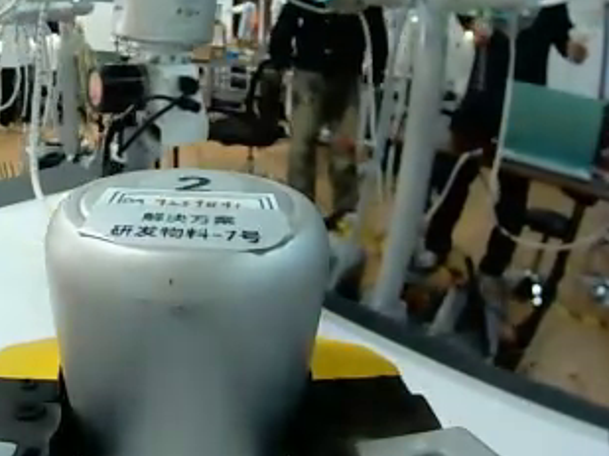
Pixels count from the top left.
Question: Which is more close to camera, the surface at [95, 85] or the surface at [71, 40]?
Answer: the surface at [95, 85]

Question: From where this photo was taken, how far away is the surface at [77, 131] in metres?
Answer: 2.1 meters

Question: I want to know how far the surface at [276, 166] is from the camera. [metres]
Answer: 3.4 meters

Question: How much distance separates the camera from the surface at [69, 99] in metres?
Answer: 2.0 meters

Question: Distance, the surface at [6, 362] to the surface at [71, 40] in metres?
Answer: 2.4 meters

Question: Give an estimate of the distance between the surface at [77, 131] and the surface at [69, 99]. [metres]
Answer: 0.2 meters

